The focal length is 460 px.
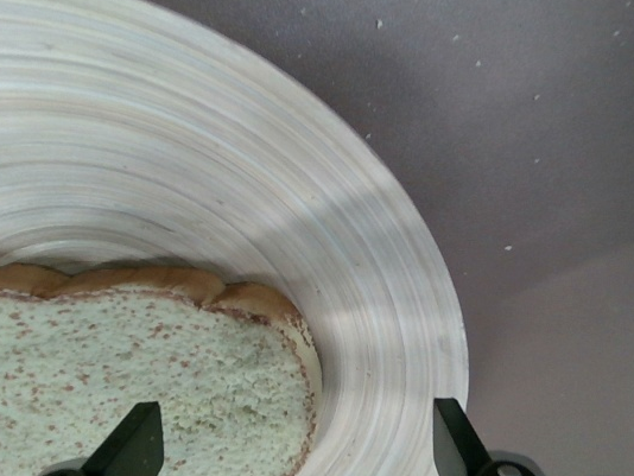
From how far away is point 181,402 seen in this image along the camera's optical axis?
19.1cm

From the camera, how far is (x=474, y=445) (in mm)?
116

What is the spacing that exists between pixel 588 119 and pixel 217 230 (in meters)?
0.15

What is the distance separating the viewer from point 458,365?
173mm

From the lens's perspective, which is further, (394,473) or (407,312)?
(394,473)

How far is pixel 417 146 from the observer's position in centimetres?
17.9

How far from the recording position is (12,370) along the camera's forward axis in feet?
0.60

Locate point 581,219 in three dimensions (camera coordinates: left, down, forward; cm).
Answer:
(-11.4, -0.8, 19.4)

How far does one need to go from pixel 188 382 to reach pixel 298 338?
0.05m

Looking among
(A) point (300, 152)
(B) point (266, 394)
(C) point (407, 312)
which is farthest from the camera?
(B) point (266, 394)

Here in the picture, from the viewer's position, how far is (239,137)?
14.6cm

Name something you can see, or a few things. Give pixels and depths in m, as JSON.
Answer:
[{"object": "bread", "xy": [124, 393], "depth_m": 0.188}]

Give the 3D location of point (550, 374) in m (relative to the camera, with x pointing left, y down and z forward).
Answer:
(-0.119, 0.070, 0.230)

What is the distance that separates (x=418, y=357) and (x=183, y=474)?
0.399ft

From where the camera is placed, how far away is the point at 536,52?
0.544ft

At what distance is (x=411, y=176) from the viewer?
0.606ft

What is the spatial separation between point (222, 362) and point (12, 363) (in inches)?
3.23

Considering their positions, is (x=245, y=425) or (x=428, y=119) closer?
(x=428, y=119)
